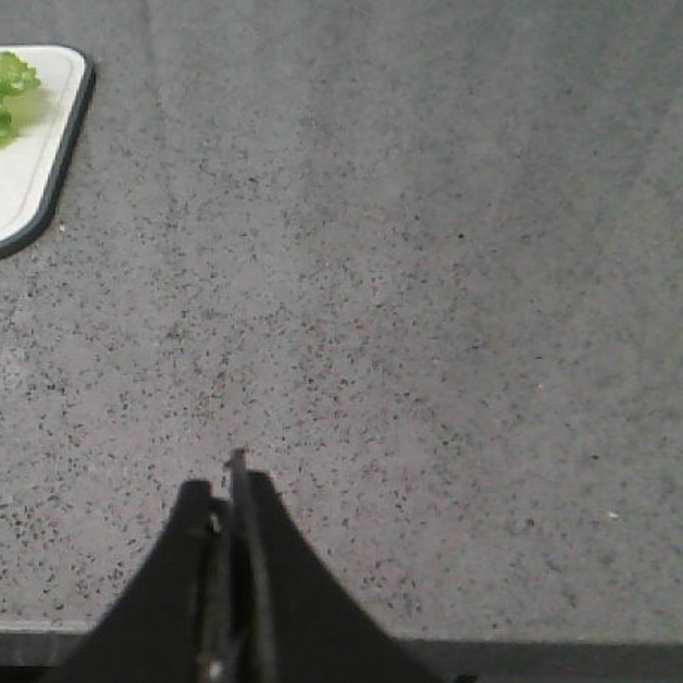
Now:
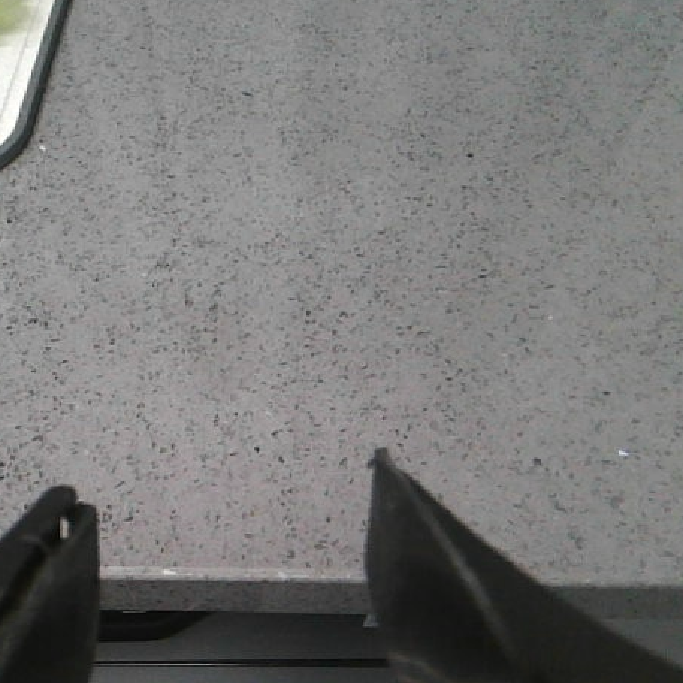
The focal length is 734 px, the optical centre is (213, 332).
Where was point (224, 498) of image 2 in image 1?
hidden
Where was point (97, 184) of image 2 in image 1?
[113, 261]
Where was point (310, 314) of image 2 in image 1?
[312, 382]
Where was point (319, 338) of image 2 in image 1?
[321, 404]
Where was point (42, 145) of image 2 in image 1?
[62, 226]
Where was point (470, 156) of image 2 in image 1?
[461, 236]
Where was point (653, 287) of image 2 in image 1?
[637, 358]
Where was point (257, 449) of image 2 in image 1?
hidden
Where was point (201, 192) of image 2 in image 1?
[209, 268]
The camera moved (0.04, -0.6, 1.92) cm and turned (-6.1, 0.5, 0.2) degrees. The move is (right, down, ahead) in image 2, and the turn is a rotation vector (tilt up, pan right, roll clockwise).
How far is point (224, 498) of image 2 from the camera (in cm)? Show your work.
Match in image 1: hidden, so can't triangulate
Depth by eye: about 26.9 cm
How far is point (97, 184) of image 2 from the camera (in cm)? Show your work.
Match in image 1: (113, 261)
Lens distortion: small
Corrected for the turn = (113, 261) rotated by (6.1, -0.5, -0.2) degrees = (104, 181)
Shift in x = 104 - 97 = 7 px, too small to triangulate
Depth by eye: about 37.5 cm
